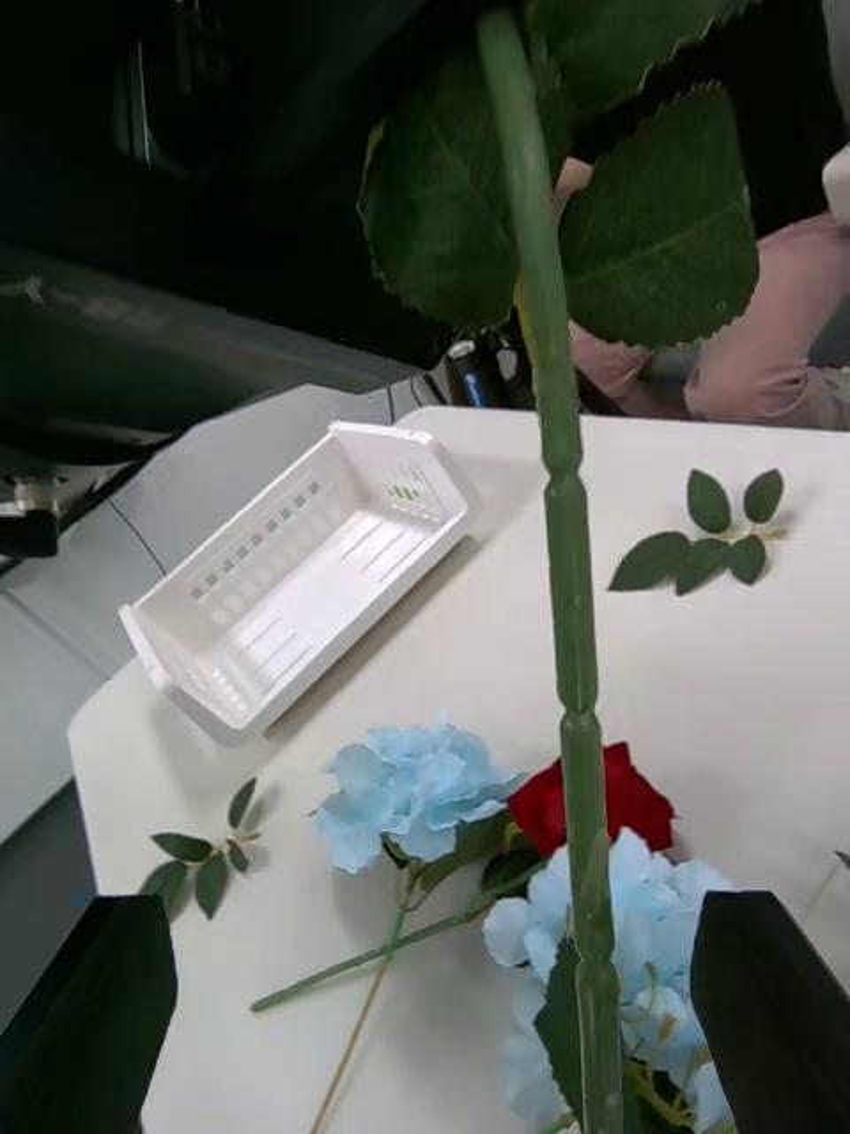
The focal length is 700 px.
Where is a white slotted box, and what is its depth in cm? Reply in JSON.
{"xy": [243, 628], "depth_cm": 87.9}
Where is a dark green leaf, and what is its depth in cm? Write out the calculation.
Position in the image: (654, 560)
Opposite edges: (613, 578), (689, 544)
Apparent size = sqrt((689 - 613)^2 + (578 - 544)^2) = 83 px
True size ≈ 6.6 cm
Depth = focal length * true size / apparent size = 700 * 6.6 / 83 = 55.7 cm
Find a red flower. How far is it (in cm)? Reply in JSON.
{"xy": [539, 805], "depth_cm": 39.5}
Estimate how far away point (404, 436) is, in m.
0.756
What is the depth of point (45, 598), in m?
2.164
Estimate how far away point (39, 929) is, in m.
1.918
